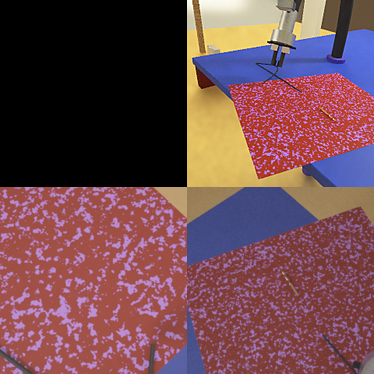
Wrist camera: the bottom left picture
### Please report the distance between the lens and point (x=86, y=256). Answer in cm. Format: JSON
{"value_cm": 25.8}

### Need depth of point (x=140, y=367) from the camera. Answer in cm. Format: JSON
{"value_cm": 22.5}

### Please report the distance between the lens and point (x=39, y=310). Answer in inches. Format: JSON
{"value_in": 9.5}

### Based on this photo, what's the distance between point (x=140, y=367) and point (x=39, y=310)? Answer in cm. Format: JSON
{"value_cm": 10.0}

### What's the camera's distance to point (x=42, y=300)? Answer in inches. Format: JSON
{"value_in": 9.6}

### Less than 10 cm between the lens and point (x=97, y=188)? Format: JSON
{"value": false}

